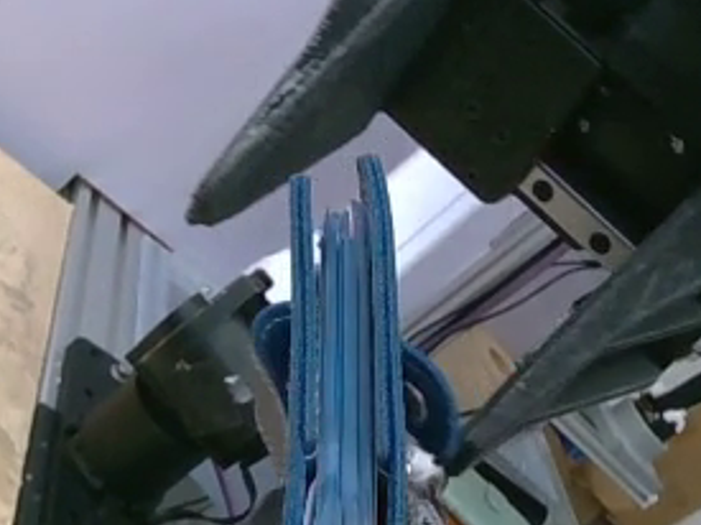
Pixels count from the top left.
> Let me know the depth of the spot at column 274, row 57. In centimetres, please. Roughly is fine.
77 cm
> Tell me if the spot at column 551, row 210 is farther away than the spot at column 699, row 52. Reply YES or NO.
YES
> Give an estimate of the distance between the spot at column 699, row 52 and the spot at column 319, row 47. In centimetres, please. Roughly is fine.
8 cm
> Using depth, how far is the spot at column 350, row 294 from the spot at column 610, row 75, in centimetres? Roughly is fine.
13 cm
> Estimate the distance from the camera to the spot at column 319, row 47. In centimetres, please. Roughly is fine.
21 cm
